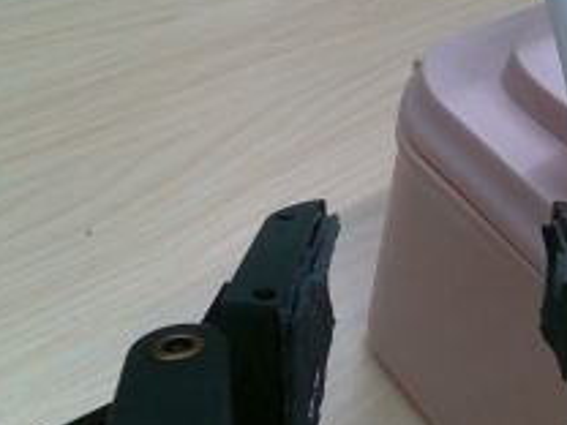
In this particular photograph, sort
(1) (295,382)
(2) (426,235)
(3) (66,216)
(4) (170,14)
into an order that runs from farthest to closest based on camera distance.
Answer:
(4) (170,14), (3) (66,216), (2) (426,235), (1) (295,382)

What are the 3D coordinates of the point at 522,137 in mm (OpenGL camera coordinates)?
(60, 19, -142)

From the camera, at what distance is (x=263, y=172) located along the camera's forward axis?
335 mm

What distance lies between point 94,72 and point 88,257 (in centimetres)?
14.3

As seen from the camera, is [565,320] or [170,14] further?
[170,14]

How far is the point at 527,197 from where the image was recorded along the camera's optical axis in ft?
0.439

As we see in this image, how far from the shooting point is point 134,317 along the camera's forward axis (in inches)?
10.88

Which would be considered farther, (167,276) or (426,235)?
(167,276)

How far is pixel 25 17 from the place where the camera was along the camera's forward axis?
0.425 m

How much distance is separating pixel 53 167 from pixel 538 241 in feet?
0.888

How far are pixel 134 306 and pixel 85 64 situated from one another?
0.185 meters

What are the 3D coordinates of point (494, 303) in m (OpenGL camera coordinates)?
(0.062, -0.027, -0.167)

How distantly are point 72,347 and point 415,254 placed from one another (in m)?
0.157

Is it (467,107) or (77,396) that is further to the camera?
(77,396)

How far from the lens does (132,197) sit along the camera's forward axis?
0.322 metres

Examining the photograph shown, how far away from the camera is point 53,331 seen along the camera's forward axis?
10.73 inches

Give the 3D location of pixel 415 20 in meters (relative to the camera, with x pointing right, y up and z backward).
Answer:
(0.101, 0.146, -0.440)

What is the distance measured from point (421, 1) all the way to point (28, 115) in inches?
11.46

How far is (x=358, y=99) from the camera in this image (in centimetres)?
37.8

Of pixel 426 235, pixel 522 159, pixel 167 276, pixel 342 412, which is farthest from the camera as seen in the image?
pixel 167 276

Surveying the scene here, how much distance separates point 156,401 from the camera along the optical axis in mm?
64

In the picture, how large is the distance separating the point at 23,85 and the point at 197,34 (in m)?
0.112

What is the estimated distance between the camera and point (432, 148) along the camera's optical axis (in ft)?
0.516
